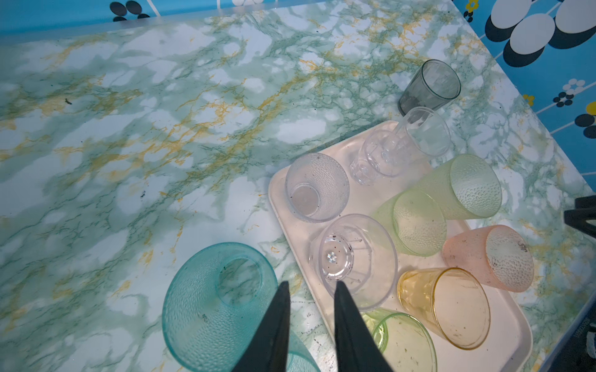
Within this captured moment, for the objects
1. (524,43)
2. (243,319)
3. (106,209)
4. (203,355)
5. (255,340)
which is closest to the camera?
(255,340)

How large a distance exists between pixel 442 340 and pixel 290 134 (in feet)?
1.145

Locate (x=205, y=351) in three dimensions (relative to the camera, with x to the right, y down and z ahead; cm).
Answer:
(-8.1, 12.8, 15.8)

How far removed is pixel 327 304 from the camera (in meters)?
0.268

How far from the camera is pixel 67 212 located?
23.9cm

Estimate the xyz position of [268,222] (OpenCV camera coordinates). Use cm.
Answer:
(-5.8, 6.5, 28.5)

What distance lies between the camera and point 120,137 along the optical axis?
0.275 m

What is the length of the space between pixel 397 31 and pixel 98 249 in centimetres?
62.3

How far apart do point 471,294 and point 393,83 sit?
1.139 feet

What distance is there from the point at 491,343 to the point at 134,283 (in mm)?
476

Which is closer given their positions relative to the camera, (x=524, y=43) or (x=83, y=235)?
(x=83, y=235)

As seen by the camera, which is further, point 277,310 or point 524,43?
point 524,43

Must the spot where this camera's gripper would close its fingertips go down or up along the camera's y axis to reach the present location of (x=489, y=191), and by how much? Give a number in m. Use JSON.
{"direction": "up", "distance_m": 0.028}

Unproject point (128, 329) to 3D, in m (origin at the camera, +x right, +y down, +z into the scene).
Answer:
(-0.193, 0.156, 0.221)

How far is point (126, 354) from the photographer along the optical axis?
0.215m

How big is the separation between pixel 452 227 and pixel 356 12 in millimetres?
449

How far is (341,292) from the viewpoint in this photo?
0.084m

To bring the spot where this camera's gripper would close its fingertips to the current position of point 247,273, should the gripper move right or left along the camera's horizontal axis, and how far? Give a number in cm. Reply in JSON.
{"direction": "left", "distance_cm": 7.9}

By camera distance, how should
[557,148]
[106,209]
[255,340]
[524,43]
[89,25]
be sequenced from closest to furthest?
[255,340], [106,209], [89,25], [557,148], [524,43]

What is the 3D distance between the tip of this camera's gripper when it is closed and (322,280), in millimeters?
110

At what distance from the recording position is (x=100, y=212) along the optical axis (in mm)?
246

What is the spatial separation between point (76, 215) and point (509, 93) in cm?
81.4

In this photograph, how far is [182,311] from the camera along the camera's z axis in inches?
6.59

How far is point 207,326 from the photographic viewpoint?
19.1 cm

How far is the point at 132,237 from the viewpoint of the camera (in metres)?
0.246

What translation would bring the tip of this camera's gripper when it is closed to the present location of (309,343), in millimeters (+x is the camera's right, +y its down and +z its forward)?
(-1, 144, 160)

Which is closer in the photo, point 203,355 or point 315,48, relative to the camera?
point 203,355
